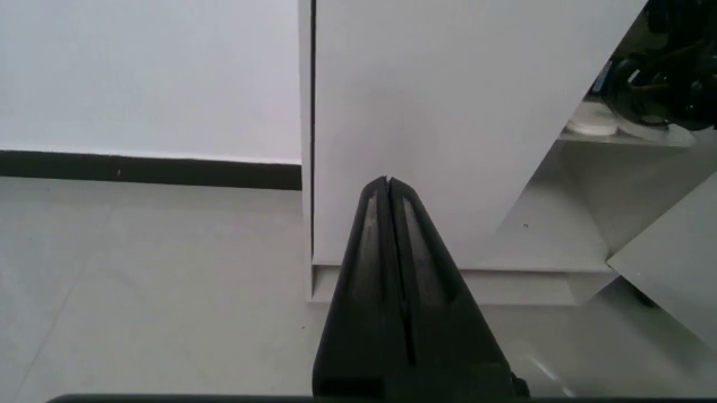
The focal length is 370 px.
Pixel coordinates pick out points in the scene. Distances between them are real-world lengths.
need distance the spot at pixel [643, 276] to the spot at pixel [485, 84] My estimate is 43.7cm.
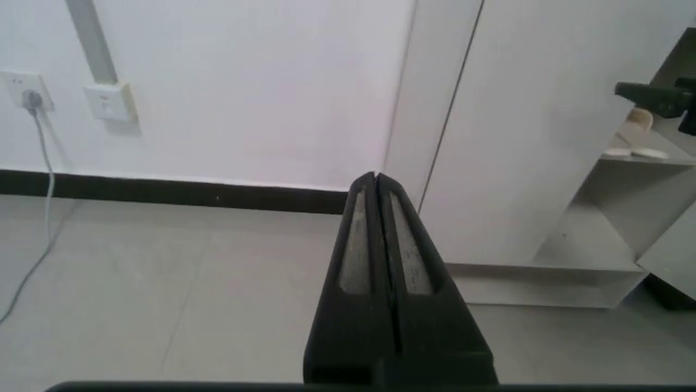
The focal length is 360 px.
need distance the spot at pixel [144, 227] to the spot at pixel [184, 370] My estimate is 35.9cm.
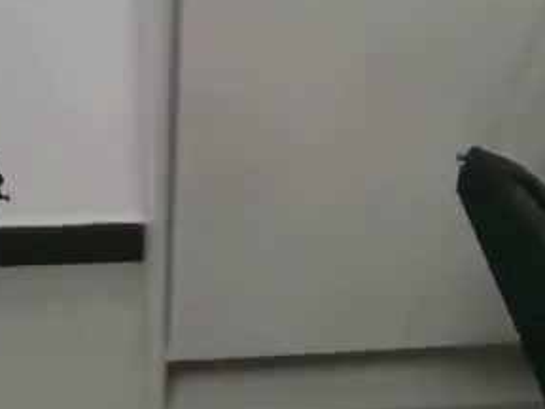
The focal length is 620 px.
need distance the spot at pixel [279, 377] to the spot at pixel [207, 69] My estimate is 46.3cm.
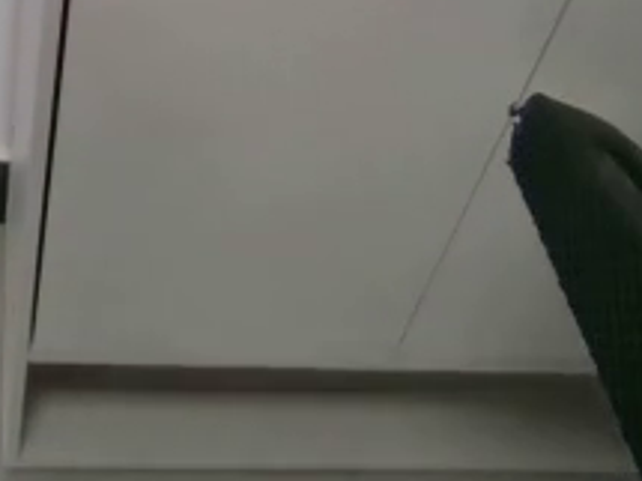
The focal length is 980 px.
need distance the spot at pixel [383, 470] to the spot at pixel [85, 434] My estimate is 23.3cm.
